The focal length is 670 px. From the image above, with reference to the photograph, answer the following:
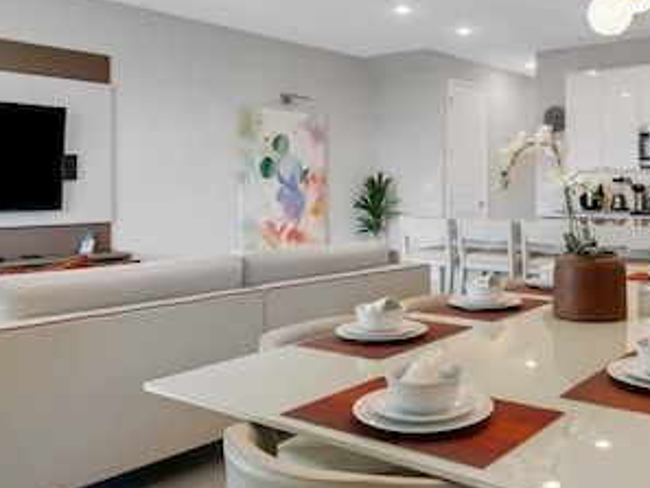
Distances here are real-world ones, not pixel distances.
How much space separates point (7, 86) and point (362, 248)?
10.5 feet

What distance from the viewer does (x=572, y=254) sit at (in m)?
1.95

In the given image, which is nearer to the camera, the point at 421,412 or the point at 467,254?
the point at 421,412

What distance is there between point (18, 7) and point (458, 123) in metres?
4.33

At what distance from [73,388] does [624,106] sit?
5.63 meters

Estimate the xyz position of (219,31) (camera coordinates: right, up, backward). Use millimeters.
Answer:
(-913, 1971, -6535)

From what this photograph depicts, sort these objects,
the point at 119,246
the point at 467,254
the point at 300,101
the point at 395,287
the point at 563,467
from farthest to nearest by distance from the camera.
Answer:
the point at 300,101, the point at 119,246, the point at 467,254, the point at 395,287, the point at 563,467

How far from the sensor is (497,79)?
8327 mm

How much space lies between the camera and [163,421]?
277 centimetres

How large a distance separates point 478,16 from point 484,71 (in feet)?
7.88

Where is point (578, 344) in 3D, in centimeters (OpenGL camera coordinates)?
(66, -26, -166)

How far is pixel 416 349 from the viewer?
1738 mm

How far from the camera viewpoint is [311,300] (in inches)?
126

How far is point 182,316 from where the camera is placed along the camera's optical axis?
278cm

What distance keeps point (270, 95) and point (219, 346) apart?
4.48 meters

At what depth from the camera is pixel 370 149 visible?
7958mm

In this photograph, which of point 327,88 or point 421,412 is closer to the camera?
point 421,412

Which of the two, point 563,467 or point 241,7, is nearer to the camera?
point 563,467

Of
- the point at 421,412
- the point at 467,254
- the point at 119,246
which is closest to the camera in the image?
the point at 421,412

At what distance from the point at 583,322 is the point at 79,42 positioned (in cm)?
491

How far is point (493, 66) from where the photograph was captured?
26.7 ft

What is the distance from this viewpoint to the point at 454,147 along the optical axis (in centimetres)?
760

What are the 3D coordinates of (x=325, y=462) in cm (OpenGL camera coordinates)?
(1, -50, -159)
